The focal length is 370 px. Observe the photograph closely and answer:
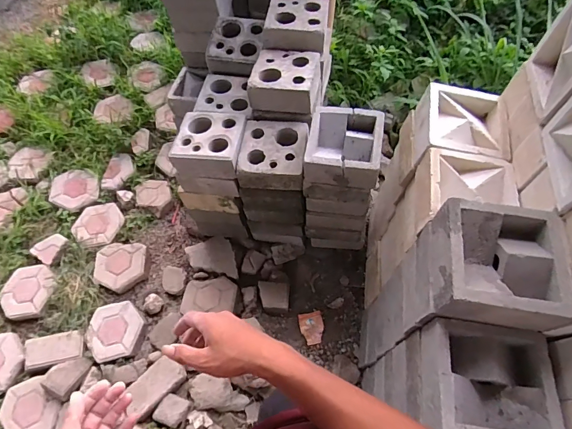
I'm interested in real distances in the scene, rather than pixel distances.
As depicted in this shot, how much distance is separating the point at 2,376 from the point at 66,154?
92.9cm

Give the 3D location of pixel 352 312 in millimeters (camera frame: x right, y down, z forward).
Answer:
(250, 364, 1376)

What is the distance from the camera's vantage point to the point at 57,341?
137.7cm

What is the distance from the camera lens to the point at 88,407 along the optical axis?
0.457 metres

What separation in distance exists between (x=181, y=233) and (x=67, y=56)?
1.191m

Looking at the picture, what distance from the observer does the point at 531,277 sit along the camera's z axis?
636mm

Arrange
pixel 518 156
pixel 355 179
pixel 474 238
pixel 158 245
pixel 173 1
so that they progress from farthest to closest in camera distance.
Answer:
pixel 158 245 → pixel 173 1 → pixel 355 179 → pixel 518 156 → pixel 474 238

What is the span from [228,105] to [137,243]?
2.228 feet

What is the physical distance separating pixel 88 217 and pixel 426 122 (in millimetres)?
1381

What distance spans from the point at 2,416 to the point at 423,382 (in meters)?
1.384

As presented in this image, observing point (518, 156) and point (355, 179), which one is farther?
point (355, 179)

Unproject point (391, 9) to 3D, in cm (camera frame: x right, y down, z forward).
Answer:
(50.3, -96.9, 173.9)

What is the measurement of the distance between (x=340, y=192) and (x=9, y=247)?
1.396m

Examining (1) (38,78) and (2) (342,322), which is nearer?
(2) (342,322)

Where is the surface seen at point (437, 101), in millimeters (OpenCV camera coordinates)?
(380, -285, 920)

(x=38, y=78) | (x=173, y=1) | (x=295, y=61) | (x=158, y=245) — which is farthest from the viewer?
(x=38, y=78)

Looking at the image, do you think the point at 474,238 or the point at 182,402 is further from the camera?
the point at 182,402

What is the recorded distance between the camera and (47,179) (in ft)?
5.516

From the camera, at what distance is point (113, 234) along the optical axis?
153.3 centimetres

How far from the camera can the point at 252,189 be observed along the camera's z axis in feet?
3.896

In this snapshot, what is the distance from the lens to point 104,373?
1296 mm

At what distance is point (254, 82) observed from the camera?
3.671ft

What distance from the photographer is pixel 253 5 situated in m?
1.491
